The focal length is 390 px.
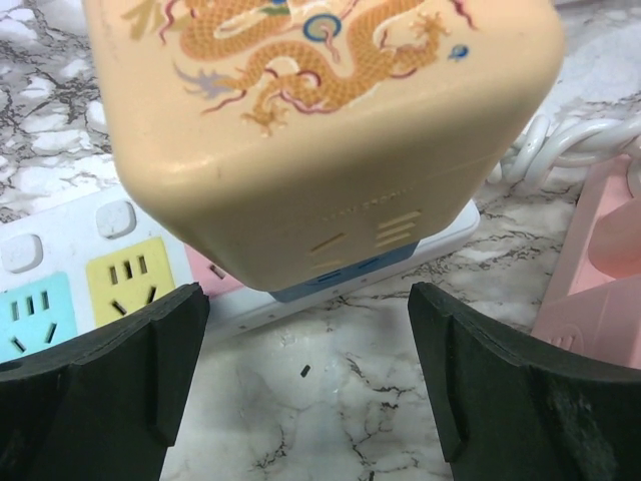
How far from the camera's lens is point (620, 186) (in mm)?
152

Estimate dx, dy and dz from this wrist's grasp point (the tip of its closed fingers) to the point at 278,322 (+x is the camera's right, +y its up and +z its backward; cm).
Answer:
(-1.4, -1.7, -3.2)

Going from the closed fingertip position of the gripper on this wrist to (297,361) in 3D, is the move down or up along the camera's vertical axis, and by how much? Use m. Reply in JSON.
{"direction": "down", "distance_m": 0.033}

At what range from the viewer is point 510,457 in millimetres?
74

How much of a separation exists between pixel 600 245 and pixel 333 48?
14.0 centimetres

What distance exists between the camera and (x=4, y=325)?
15.6 centimetres

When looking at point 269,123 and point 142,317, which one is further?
point 142,317

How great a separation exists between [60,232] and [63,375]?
4.77 inches

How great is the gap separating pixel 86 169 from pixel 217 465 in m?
0.164

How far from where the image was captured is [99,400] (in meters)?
0.081

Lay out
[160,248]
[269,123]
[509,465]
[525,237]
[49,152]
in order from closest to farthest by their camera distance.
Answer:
[269,123]
[509,465]
[160,248]
[525,237]
[49,152]

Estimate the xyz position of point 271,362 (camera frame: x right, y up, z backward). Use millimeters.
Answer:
(-23, -54, -176)

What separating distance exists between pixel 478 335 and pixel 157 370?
85 millimetres

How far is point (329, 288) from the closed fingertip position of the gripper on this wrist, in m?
0.014

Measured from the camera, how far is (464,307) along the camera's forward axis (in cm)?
11.4

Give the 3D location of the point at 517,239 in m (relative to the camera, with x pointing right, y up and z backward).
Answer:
(0.093, 0.001, -0.187)

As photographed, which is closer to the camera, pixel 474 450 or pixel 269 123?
pixel 269 123

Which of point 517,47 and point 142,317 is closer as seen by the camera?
point 517,47

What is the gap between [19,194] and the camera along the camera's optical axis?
209mm

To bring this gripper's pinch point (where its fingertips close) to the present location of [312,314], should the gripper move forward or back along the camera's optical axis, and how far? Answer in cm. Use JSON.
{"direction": "forward", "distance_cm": 3.2}

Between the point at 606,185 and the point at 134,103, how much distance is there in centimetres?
17.4

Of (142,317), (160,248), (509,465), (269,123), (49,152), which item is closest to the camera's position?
(269,123)

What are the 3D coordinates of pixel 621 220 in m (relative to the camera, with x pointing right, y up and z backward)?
(0.104, 0.008, -0.135)

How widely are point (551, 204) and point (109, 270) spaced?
20.4 centimetres

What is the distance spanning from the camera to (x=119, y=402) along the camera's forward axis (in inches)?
3.47

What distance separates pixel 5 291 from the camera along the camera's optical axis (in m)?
0.161

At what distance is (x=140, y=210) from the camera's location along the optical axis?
16.9 centimetres
